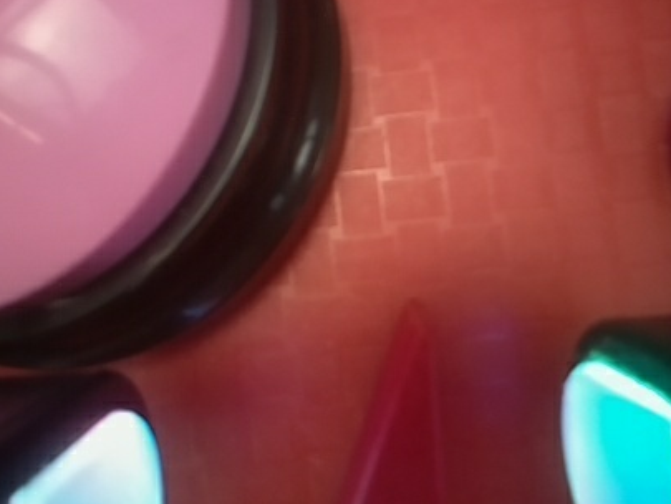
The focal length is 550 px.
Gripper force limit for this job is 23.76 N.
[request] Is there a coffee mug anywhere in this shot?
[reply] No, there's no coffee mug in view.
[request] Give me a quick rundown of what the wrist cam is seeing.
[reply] A large pink dome with a glossy black rim fills the upper left, over a reddish surface with a woven-looking pattern. A red pointed piece comes up from the bottom, and dark-edged shapes with bright pale blue and turquoise faces sit in the lower corners. The image is fairly blurry.
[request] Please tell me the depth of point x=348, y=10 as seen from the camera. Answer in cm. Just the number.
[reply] 8.5
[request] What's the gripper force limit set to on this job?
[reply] The gripper force limit is 23.76 N.
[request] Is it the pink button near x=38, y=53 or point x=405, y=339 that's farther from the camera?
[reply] point x=405, y=339
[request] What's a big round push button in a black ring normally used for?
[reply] Pressing to trigger something
